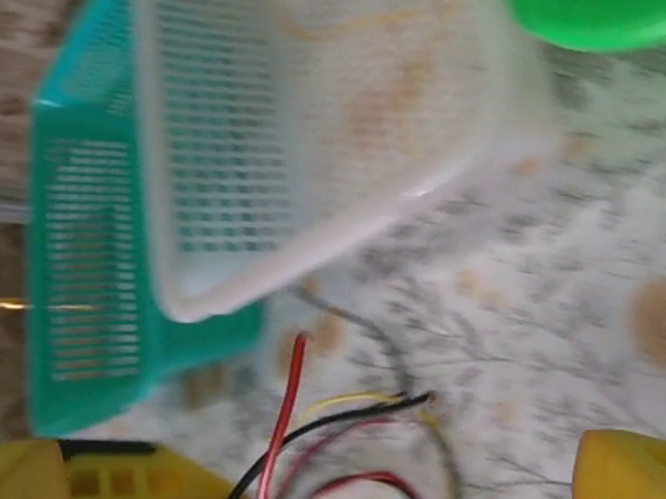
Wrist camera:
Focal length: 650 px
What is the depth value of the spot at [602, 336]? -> The depth is 11.4 in.
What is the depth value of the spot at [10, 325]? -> The depth is 35.5 in.
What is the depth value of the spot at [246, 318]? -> The depth is 18.5 in.
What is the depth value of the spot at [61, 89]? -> The depth is 25.0 in.
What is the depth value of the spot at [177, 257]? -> The depth is 15.5 in.
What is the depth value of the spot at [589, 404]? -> The depth is 11.5 in.
